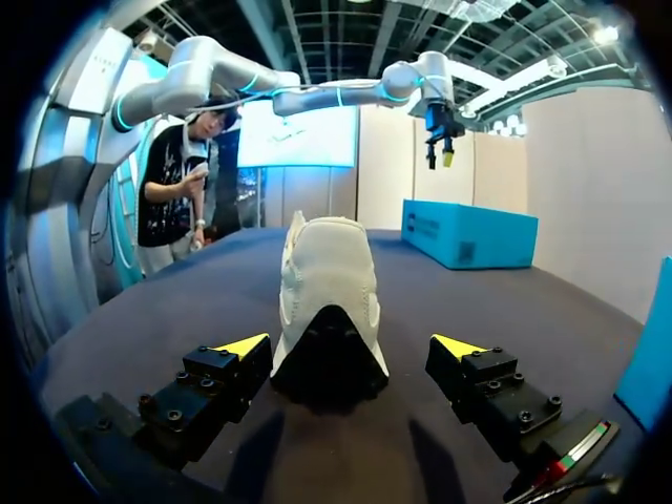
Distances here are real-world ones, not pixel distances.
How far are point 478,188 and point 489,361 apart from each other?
2668mm

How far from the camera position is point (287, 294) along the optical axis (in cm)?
13.6

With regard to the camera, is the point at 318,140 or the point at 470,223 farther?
the point at 318,140

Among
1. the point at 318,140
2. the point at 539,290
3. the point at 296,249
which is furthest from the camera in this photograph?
the point at 318,140

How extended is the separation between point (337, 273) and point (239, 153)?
2.01 metres

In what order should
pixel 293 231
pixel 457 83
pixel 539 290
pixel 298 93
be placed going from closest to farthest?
pixel 293 231, pixel 539 290, pixel 298 93, pixel 457 83

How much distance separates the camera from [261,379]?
0.326 ft

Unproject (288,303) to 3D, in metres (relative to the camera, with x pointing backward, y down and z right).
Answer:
(-0.132, 0.029, -0.039)

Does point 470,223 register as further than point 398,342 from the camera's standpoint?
Yes

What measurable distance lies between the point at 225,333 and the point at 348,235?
18.0cm

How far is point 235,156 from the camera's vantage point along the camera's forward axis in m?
1.91

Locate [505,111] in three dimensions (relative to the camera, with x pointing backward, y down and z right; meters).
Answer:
(-3.423, -3.499, 3.701)

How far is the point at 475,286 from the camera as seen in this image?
0.35 meters

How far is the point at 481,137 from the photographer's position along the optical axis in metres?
1.95

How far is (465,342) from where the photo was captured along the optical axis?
20.0 centimetres

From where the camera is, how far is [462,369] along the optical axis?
0.07 m

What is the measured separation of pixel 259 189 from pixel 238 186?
0.25 meters

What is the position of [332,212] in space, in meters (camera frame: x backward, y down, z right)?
(-1.976, -0.414, -0.167)

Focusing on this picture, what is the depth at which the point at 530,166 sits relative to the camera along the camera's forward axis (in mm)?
1309

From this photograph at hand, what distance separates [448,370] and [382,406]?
0.07 meters

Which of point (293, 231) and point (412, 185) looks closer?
point (293, 231)

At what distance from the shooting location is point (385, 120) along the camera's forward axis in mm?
1838

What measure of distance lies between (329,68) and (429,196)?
5029 millimetres
